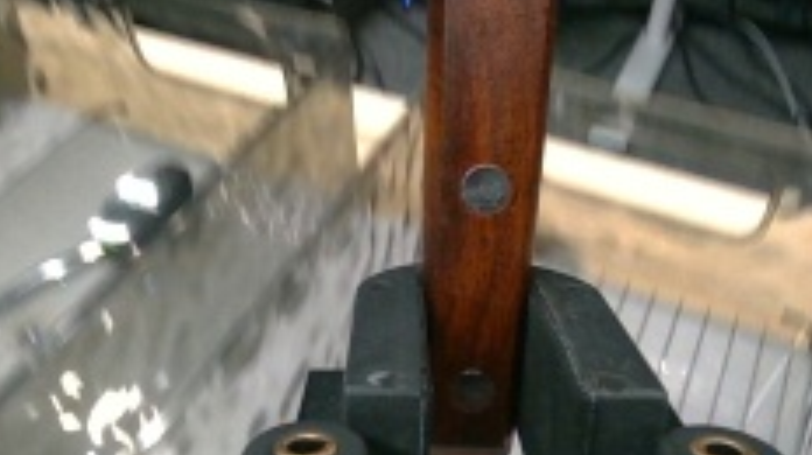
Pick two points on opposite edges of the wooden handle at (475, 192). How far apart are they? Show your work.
True size ≈ 1.2 cm
Edge pixels: (426, 191), (538, 195)
Size in the image = √((538 − 426)² + (195 − 191)²) = 112 px
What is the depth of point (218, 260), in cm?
24.5
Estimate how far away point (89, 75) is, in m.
0.362
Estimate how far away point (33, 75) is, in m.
0.342
